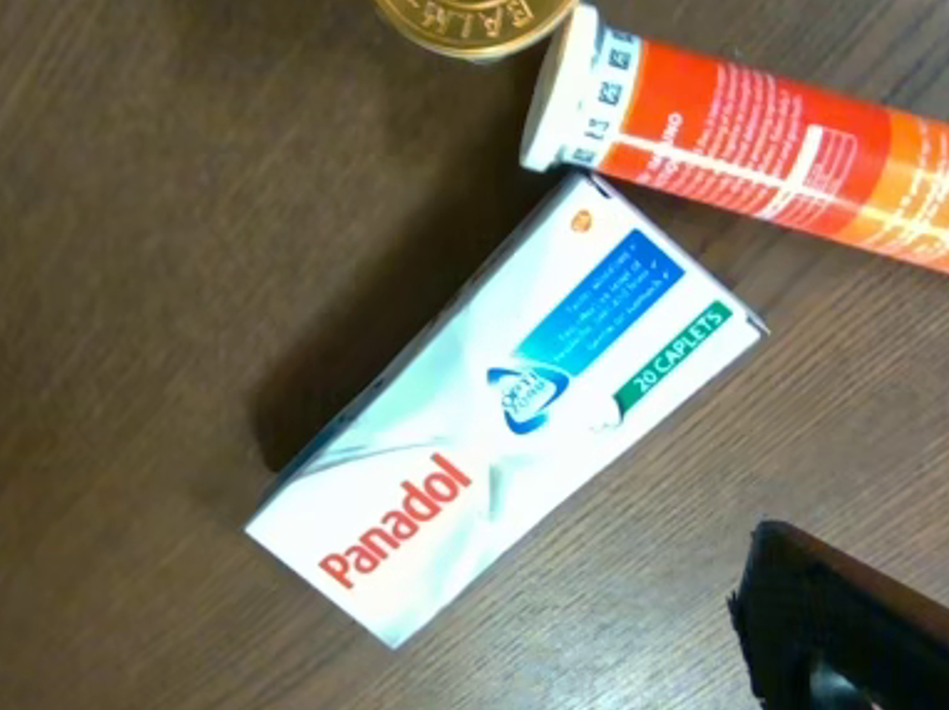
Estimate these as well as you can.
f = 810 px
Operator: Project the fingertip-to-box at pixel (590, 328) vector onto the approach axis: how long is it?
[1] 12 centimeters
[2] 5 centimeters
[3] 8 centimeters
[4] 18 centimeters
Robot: 3
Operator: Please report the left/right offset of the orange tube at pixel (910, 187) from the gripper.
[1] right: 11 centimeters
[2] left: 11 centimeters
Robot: 1
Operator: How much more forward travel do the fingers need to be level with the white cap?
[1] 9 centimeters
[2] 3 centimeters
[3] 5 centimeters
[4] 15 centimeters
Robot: 1
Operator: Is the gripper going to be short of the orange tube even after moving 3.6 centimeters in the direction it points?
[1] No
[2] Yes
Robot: 2
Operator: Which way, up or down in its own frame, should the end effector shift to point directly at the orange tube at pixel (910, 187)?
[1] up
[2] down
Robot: 1
